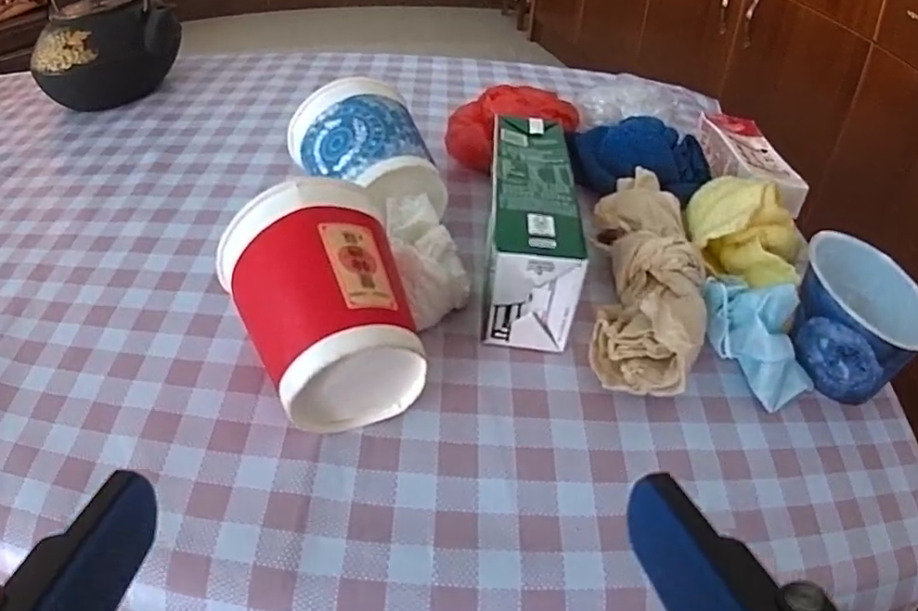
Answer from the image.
The green milk carton at column 534, row 241 is placed, relative to the red paper cup at column 307, row 271, to the right in this shot.
In this shot, the vertical image direction of the green milk carton at column 534, row 241 with respect to the blue bowl at column 848, row 354 is up.
compared to the green milk carton at column 534, row 241, the blue bowl at column 848, row 354 is more to the right in this shot.
